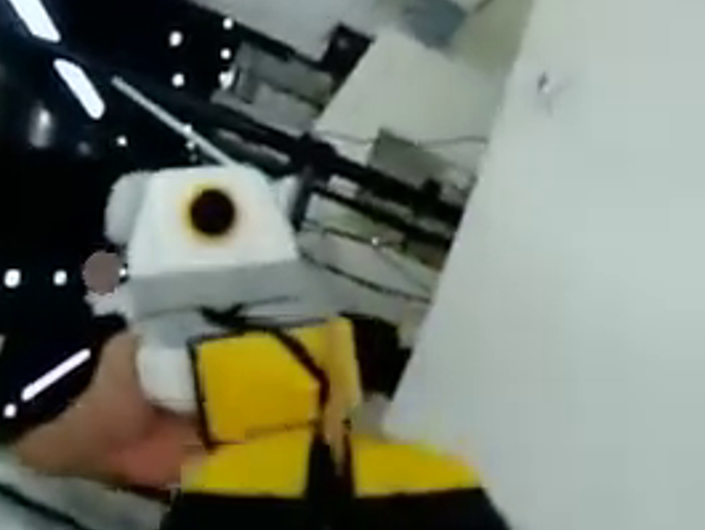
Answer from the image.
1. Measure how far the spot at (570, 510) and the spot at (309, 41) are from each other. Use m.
4.772
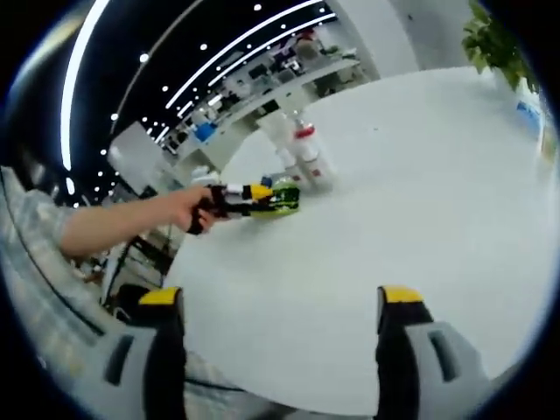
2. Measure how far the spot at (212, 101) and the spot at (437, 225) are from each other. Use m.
5.876
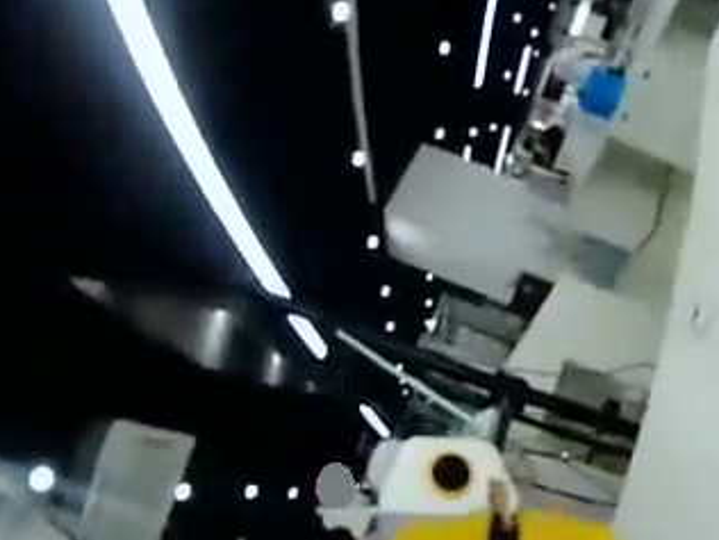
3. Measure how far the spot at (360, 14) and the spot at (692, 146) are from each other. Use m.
2.643
